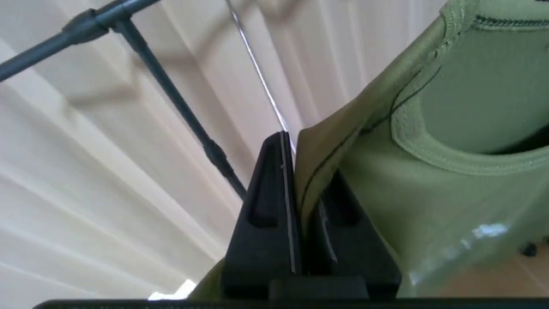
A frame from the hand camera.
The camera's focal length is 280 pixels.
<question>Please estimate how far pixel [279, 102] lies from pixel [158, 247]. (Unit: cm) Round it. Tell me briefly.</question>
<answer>Straight-line distance, pixel [279, 102] to pixel [158, 247]: 74 cm.</answer>
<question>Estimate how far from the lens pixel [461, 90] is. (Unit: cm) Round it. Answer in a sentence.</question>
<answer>The camera is separated from pixel [461, 90] by 14 cm.</answer>
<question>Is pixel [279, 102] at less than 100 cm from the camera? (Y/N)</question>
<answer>Y</answer>
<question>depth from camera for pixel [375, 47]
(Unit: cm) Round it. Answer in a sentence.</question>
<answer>In this image, the depth of pixel [375, 47] is roughly 72 cm.</answer>
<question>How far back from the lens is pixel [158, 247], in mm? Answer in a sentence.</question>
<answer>The distance from the camera to pixel [158, 247] is 1049 mm.</answer>
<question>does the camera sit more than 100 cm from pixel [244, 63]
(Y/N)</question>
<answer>N</answer>
